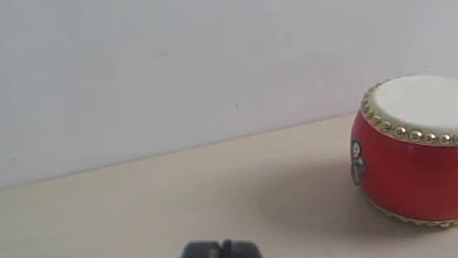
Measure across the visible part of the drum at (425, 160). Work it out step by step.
Actual span ≈ 14.5 cm
Opposite edges: (418, 224), (436, 77)
Apparent span = √((436 - 418)² + (224 - 77)²) = 148 px
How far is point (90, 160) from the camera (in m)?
0.70
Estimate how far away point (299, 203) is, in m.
0.62
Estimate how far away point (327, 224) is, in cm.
59.2
